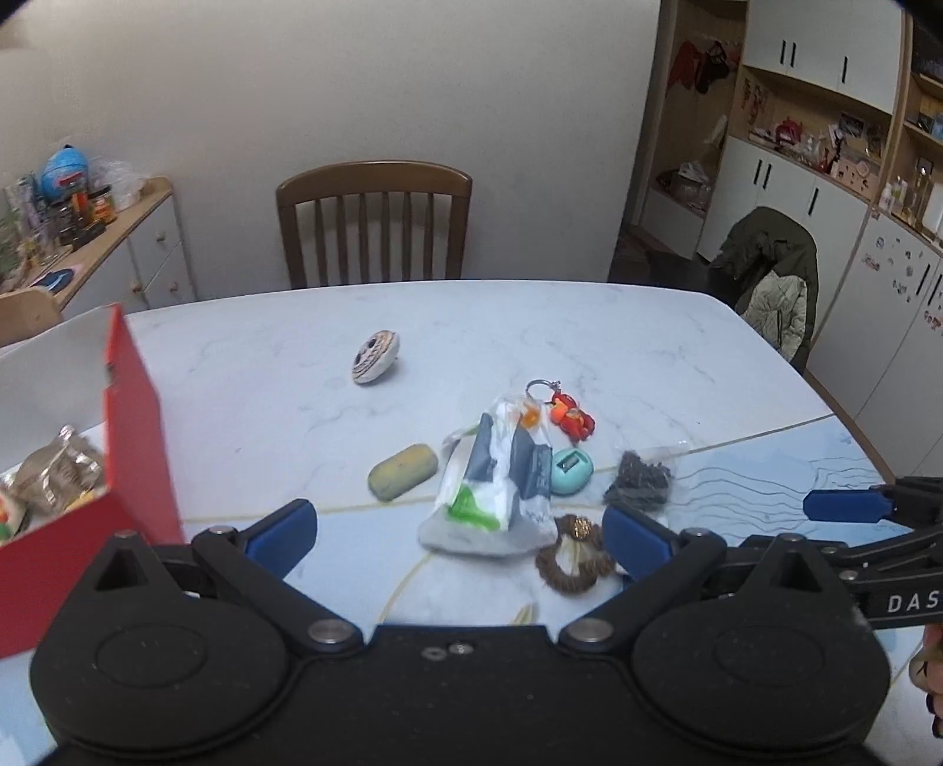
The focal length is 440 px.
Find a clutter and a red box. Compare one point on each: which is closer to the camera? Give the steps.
Clutter: pixel (411, 466), depth ≈ 30.5 cm
Red box: pixel (139, 498), depth ≈ 18.9 cm
Compare the depths: 18.9 < 30.5
Closer to the camera: red box
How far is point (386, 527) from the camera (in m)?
0.28
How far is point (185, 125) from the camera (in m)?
0.76
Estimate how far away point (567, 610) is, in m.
0.25
